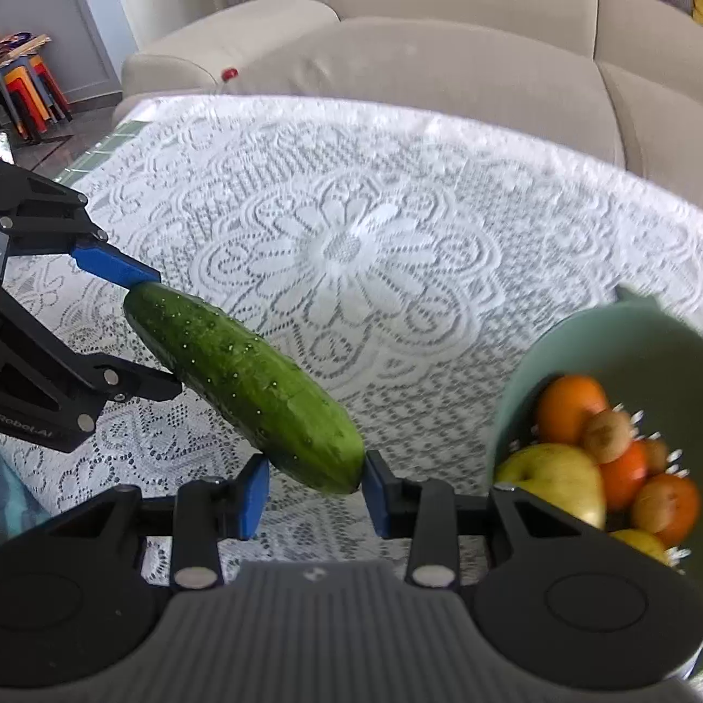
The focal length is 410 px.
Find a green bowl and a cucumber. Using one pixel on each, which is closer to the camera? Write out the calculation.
Green bowl: at (650, 362), depth: about 18.0 cm
Cucumber: at (263, 393), depth: about 13.6 cm
Comparison: 13.6 < 18.0
Closer: cucumber
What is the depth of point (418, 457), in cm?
23.1
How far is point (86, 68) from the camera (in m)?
1.666
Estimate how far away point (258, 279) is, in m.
0.321
